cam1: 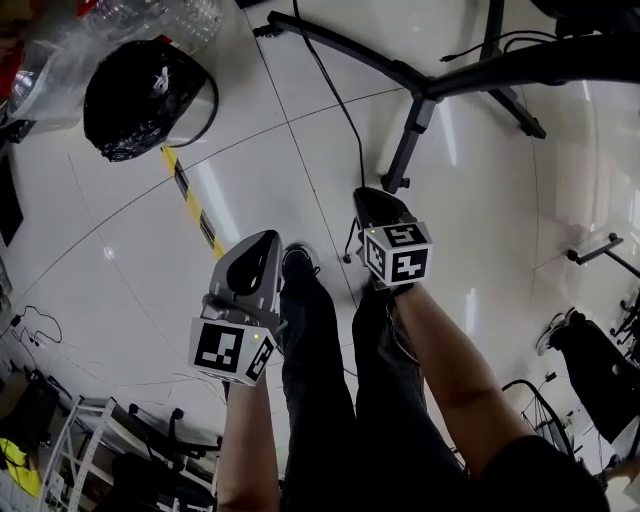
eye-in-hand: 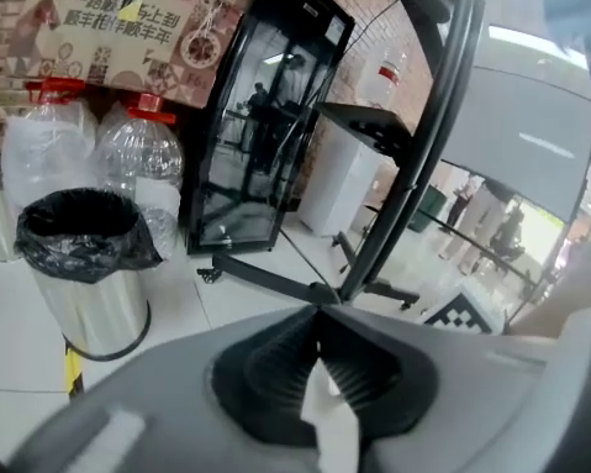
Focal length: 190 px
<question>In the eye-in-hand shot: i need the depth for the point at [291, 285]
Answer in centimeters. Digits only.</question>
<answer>55.4</answer>
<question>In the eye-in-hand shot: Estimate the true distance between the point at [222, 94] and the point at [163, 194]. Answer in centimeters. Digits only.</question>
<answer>32.6</answer>
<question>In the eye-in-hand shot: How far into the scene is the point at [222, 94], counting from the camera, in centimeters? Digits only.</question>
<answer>39.9</answer>
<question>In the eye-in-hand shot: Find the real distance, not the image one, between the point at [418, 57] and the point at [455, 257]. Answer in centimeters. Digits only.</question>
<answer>237.1</answer>
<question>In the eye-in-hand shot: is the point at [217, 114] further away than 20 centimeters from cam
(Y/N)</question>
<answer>Y</answer>
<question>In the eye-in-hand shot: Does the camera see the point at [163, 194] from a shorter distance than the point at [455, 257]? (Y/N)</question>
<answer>Y</answer>
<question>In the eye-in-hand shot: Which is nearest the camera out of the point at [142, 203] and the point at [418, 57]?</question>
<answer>point at [142, 203]</answer>
